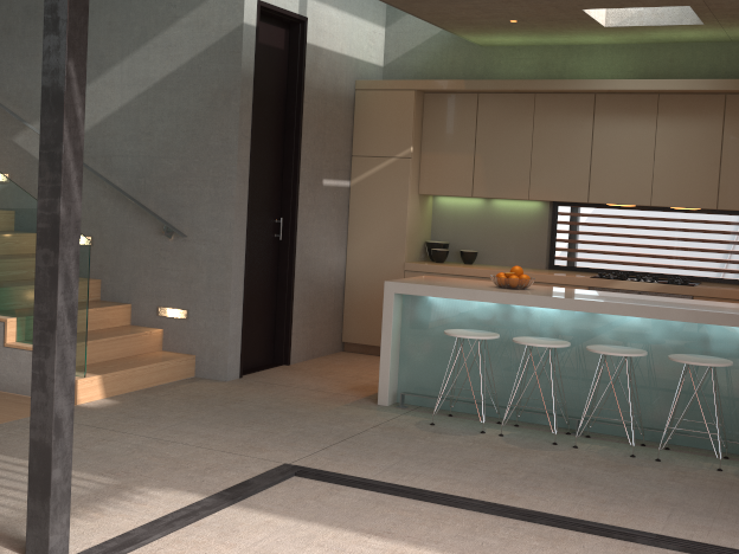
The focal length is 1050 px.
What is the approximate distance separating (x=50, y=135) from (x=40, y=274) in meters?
0.54

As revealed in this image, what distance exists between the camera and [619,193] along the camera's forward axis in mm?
9070

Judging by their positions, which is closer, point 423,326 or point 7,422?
point 7,422

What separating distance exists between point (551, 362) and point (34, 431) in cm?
405

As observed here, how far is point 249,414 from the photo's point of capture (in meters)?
7.00

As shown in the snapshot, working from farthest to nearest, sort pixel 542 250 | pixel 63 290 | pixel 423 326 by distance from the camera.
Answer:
pixel 542 250, pixel 423 326, pixel 63 290

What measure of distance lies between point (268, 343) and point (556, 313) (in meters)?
2.78

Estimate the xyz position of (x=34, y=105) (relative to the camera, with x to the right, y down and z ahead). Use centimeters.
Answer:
(-287, -147, 879)

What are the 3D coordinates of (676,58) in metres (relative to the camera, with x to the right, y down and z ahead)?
(2.65, -1.89, 9.20)

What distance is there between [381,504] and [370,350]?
185 inches

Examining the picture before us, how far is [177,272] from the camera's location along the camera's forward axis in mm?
8265

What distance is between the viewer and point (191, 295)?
27.0ft

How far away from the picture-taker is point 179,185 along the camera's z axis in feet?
26.9

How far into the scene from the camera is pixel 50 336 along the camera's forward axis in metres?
4.05

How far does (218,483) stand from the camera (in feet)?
17.6

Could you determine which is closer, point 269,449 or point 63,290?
point 63,290

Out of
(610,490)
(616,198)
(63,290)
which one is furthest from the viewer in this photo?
(616,198)

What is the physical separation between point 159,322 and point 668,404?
3924 mm

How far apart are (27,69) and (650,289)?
5.57 meters

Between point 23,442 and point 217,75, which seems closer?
point 23,442

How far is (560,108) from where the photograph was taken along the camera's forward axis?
9.24 m

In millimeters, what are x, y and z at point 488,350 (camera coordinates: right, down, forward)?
(800, 499, 7149)

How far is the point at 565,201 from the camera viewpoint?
9.29 m
